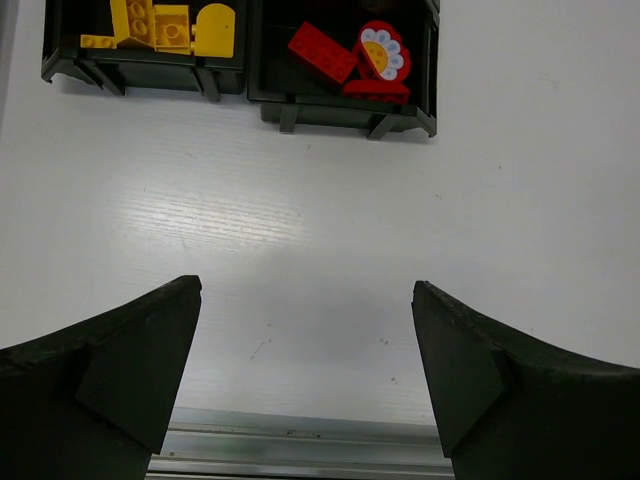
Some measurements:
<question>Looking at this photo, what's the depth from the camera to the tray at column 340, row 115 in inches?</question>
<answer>roughly 14.0 in</answer>
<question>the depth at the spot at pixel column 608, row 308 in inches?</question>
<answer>roughly 17.0 in</answer>
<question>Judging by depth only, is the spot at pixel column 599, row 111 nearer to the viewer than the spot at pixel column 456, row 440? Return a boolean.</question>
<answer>false</answer>
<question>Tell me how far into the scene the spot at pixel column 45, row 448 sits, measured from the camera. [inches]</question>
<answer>roughly 2.7 in</answer>
